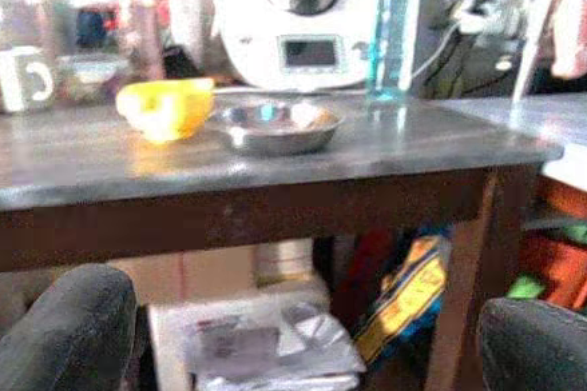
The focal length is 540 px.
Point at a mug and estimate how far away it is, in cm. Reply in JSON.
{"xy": [26, 80], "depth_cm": 79.1}
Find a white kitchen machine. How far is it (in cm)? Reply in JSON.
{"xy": [293, 10], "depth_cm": 95.6}
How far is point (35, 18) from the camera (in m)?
0.887
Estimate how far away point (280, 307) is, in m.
1.160
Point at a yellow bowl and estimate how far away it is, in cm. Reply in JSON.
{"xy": [166, 110], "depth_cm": 62.5}
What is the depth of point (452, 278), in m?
0.774
